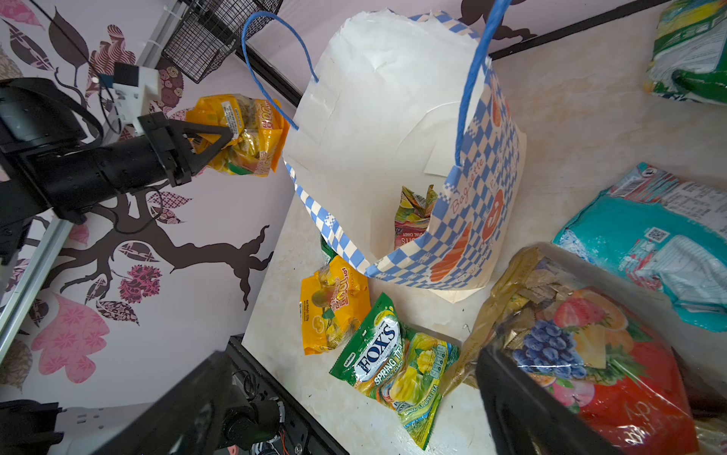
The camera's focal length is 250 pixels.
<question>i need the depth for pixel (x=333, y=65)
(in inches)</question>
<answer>14.4 in</answer>
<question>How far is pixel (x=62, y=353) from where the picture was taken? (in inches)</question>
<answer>20.4 in</answer>
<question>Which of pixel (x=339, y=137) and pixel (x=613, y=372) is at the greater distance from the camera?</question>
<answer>Pixel (x=339, y=137)</answer>
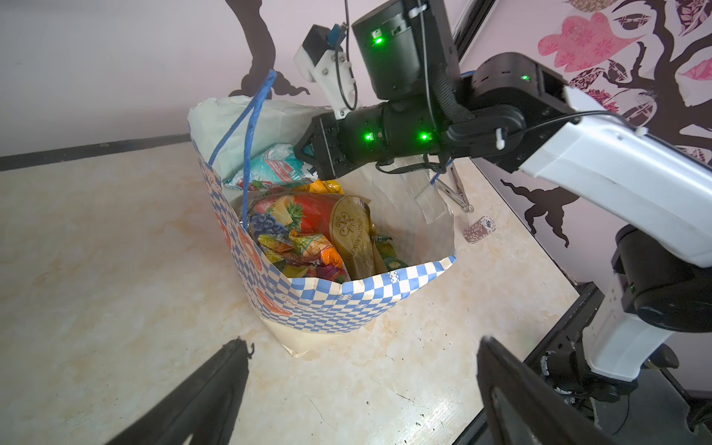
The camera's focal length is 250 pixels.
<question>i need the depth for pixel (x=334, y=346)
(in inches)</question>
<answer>16.9 in</answer>
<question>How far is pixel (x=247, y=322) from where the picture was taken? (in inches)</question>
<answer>16.1 in</answer>
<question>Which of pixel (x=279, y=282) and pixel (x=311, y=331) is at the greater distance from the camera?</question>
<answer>Pixel (x=311, y=331)</answer>
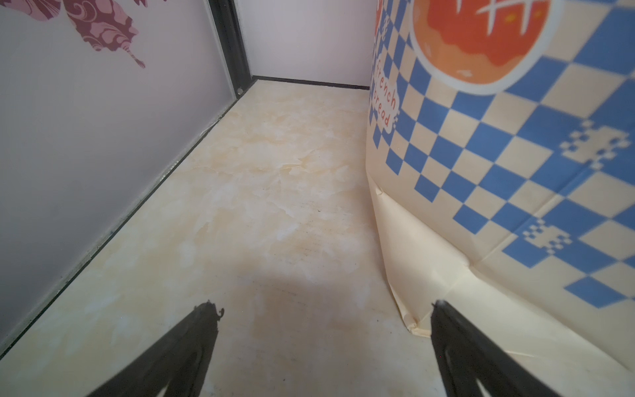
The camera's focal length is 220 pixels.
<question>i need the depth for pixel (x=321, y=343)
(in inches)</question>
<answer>5.9 in</answer>
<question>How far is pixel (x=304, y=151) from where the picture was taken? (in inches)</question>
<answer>10.8 in</answer>
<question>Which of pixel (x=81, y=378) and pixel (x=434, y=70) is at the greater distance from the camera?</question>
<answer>Pixel (x=81, y=378)</answer>
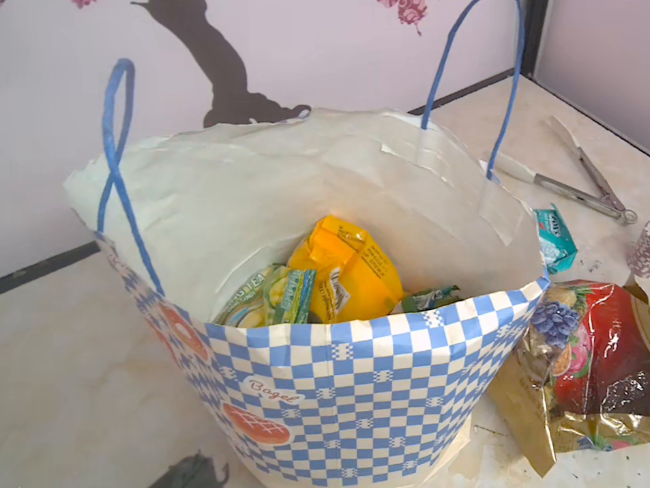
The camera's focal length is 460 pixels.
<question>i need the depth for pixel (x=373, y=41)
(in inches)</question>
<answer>30.1 in</answer>
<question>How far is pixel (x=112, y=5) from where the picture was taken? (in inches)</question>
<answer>22.8 in</answer>
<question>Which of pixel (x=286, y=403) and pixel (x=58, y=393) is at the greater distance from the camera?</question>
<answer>Pixel (x=58, y=393)</answer>
